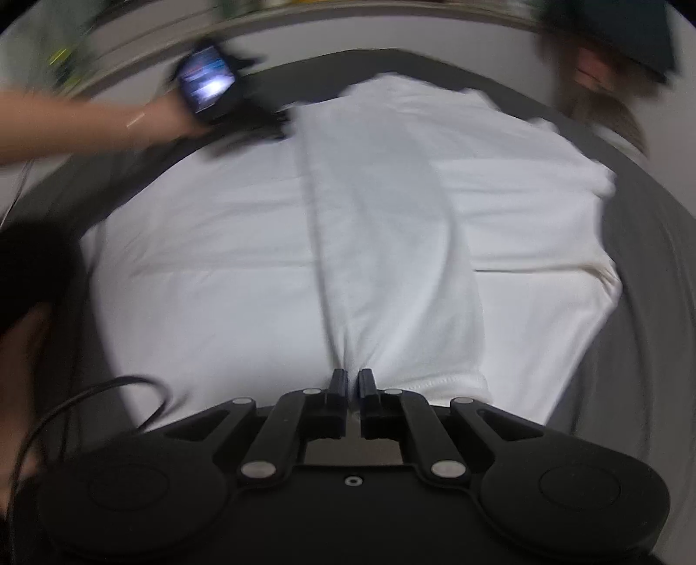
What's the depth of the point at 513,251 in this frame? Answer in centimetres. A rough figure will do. Around 21 cm.
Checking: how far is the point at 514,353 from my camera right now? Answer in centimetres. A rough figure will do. Around 17 cm.
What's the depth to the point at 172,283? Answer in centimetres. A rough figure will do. Around 22 cm.
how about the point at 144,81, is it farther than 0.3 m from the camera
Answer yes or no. Yes.
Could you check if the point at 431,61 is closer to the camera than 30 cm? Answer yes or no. No.
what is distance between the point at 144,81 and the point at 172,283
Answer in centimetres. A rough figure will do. Around 57 cm.
